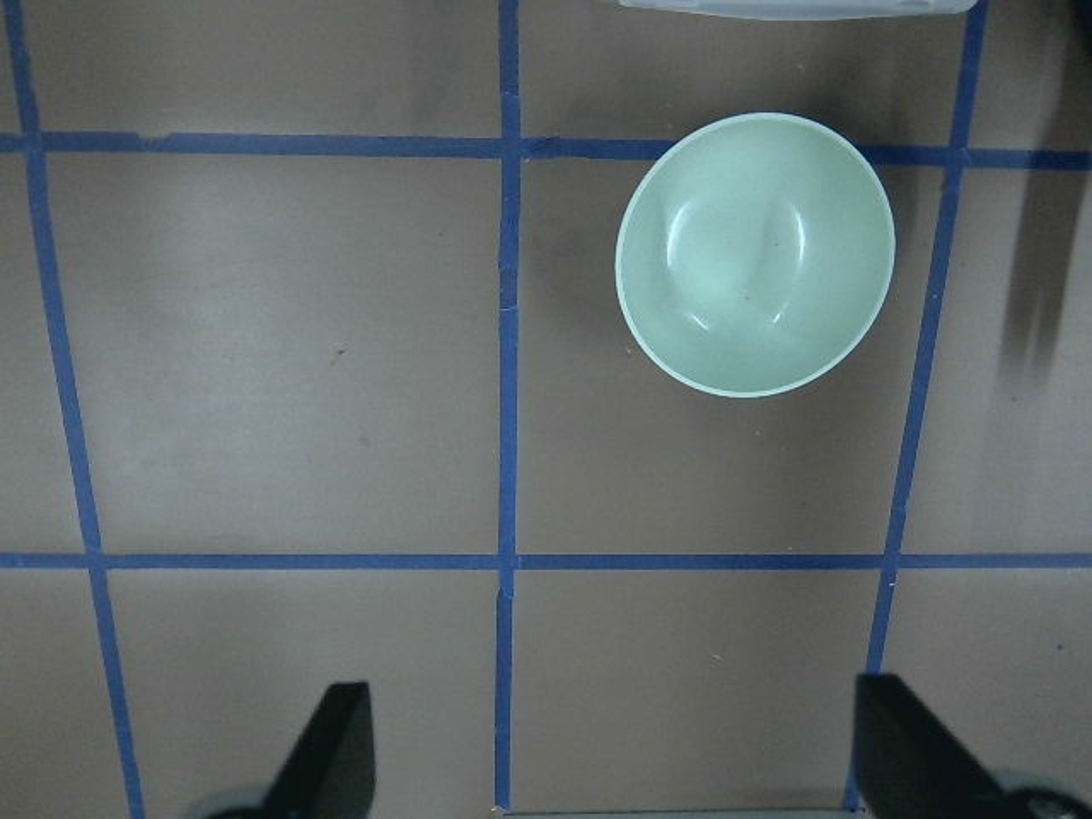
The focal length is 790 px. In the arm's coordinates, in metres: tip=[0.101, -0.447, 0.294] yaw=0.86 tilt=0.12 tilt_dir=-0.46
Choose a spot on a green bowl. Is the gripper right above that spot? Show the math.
Green bowl: pixel (756, 255)
Spot straight below the gripper: (554, 390)
Gap right in the image ≈ 0.112 m
Gap up in the image ≈ 0.074 m
Image right, in the arm's axes = (cos(yaw), sin(yaw)) = (cos(0.86), sin(0.86)) = (0.652, 0.758)
Image up, in the arm's axes = (-sin(yaw), cos(yaw)) = (-0.758, 0.652)
Move = gap right × image right + gap up × image up = 0.112 × (0.652, 0.758) + 0.074 × (-0.758, 0.652) = (0.017, 0.133) m
Goal = tip + move = (0.101, -0.447) + (0.017, 0.133) = (0.118, -0.314) m
Distance to move = √(0.017² + 0.133²) = 0.134 m
Lined up (within 0.02 m)? 0.134 ≥ 0.02, so no
